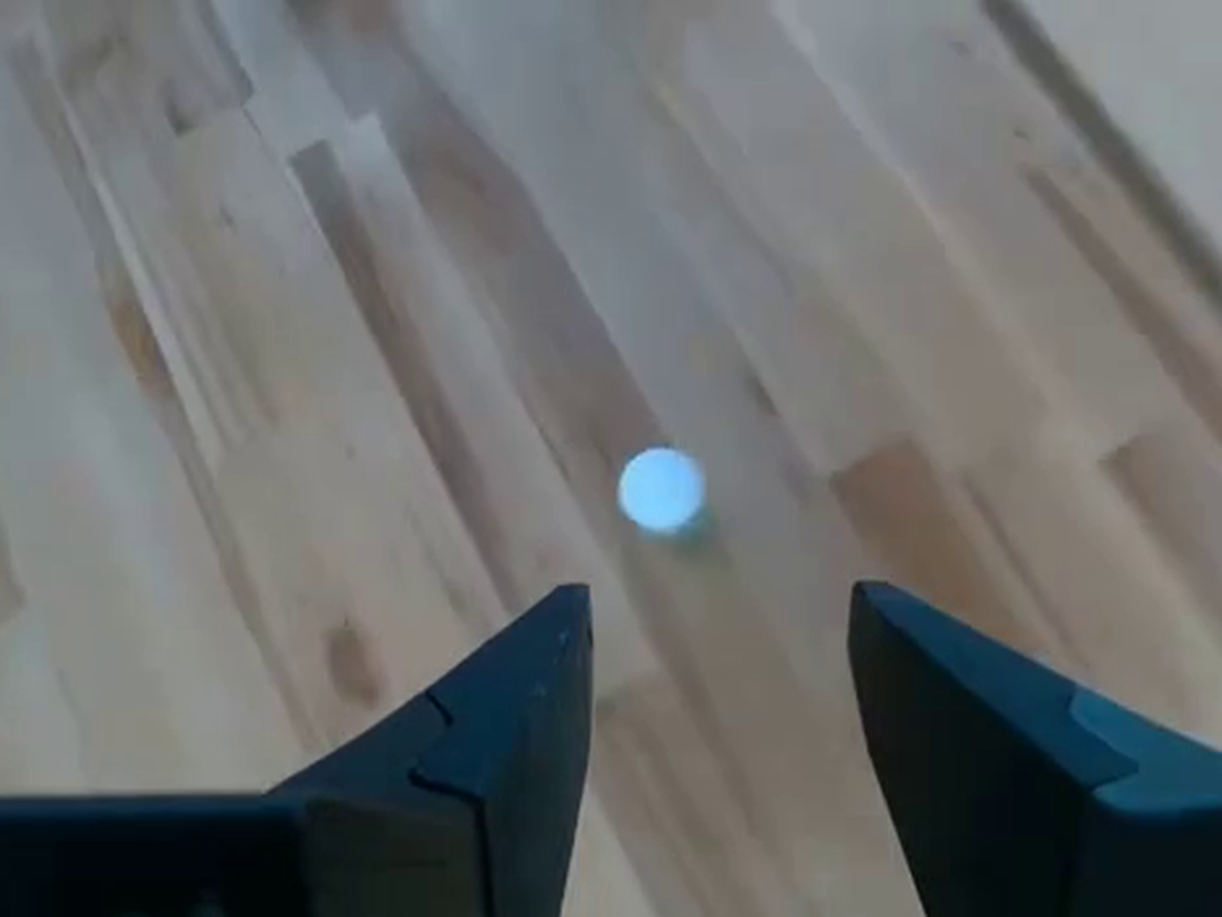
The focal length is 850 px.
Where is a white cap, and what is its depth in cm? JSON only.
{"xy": [664, 484], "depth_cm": 27.3}
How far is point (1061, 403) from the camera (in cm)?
32.3
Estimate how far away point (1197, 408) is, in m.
0.316
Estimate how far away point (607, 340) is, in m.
0.350
